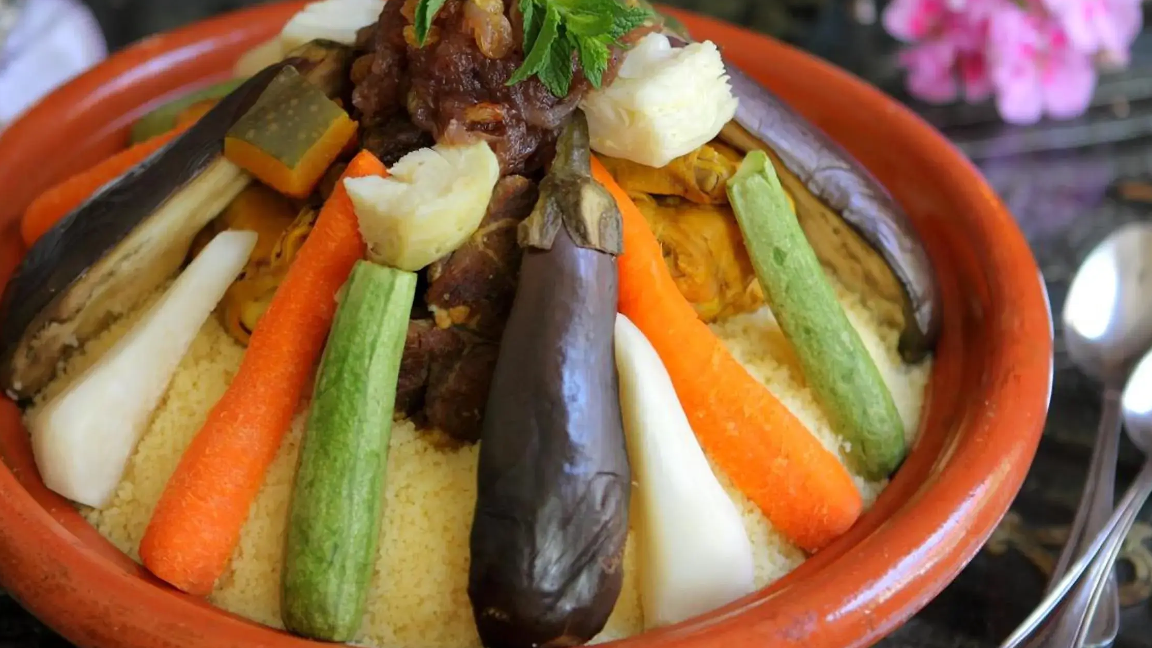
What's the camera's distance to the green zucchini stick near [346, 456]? Roughly 69.1 cm.
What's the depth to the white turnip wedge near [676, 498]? Approximately 69.0 cm.
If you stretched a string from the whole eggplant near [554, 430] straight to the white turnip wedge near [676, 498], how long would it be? ~4.8 cm
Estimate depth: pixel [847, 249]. 77.7 cm.
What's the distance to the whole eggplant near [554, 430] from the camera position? About 67.2 cm.
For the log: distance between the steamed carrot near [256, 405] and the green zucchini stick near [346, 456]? That's roughly 4.0 cm.
